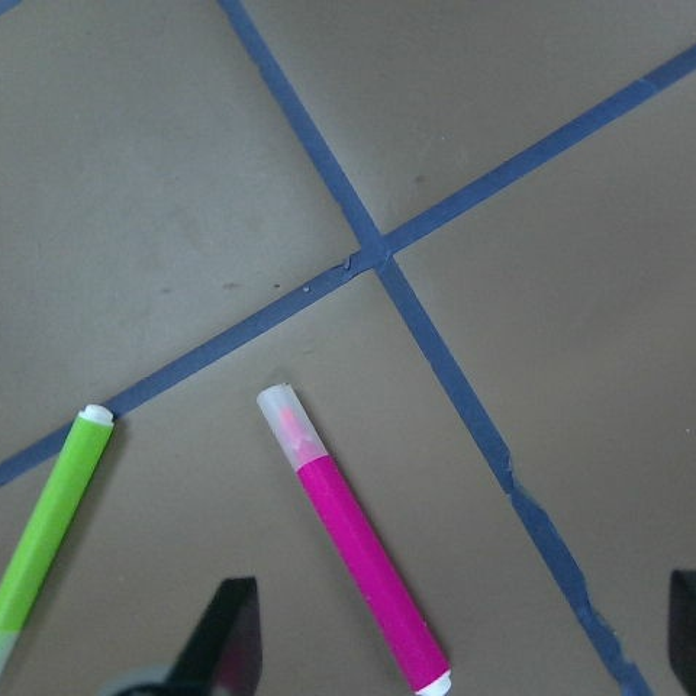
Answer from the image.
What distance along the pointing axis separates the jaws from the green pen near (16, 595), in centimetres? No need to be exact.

11 cm from the fingertips.

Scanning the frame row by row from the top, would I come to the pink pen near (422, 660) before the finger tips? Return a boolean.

False.

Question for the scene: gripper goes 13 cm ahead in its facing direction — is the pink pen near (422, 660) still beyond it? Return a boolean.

false

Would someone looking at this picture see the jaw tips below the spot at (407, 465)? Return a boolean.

True.

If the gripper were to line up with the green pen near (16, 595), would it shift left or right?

Easy: left.

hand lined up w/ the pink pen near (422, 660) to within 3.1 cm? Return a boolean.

false

